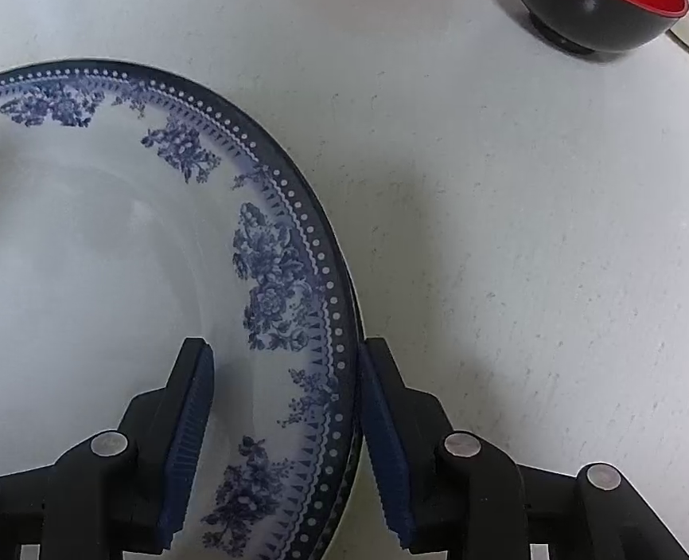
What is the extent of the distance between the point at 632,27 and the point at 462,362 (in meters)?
0.190

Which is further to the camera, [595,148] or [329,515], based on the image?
[595,148]

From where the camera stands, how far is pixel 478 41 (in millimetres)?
230

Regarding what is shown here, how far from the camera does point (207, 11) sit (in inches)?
8.46

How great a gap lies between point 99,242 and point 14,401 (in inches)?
2.24

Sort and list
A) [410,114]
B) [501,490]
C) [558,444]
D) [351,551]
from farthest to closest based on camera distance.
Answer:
1. [410,114]
2. [558,444]
3. [351,551]
4. [501,490]

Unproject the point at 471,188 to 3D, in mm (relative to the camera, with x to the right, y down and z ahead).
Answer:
(51, -35, 187)

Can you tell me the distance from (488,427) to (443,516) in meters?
0.084

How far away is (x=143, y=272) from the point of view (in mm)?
137

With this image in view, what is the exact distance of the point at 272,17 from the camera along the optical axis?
0.218 metres

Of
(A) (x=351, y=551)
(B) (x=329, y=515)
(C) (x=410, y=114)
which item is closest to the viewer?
(B) (x=329, y=515)

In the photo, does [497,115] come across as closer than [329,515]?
No

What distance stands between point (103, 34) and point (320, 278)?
0.596 ft

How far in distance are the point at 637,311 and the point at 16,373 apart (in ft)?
0.730

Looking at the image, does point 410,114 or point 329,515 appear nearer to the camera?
point 329,515

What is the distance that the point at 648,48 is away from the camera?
0.266 m

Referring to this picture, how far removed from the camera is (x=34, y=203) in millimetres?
140

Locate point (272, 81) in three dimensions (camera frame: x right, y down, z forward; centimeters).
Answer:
(-3.0, -8.5, 19.7)

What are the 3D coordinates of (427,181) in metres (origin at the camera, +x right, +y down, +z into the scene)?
(0.033, -0.037, 0.185)

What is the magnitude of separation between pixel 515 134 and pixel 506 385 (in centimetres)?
11.2

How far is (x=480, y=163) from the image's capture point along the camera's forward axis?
19.3 cm

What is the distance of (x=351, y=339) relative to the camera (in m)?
0.119

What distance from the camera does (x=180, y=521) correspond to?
7.4cm
